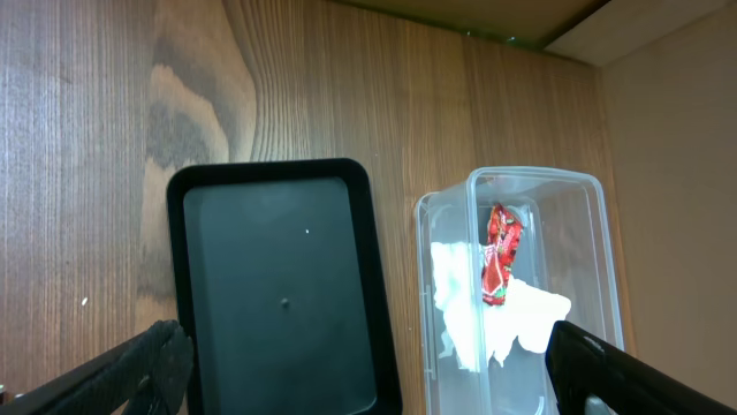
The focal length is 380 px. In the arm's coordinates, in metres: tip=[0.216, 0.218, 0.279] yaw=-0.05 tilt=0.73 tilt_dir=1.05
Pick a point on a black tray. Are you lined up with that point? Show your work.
Black tray: pixel (276, 277)
Spot straight below the gripper: (252, 292)
Offset right in the picture ~ 0.022 m
Offset up in the picture ~ 0.015 m
Picture right, in the arm's axes = (cos(yaw), sin(yaw)) = (cos(-0.05), sin(-0.05)) = (0.999, -0.050)
Picture up, in the arm's axes = (-sin(yaw), cos(yaw)) = (0.050, 0.999)
Move = offset right * picture right + offset up * picture up = 0.022 * (0.999, -0.050) + 0.015 * (0.050, 0.999) = (0.023, 0.014) m
Goal = tip + move = (0.216, 0.218) + (0.023, 0.014) = (0.239, 0.232) m
Distance to move = sqrt(0.023**2 + 0.014**2) = 0.027 m
Lined up (within 0.02 m)? 0.027 >= 0.02, so no
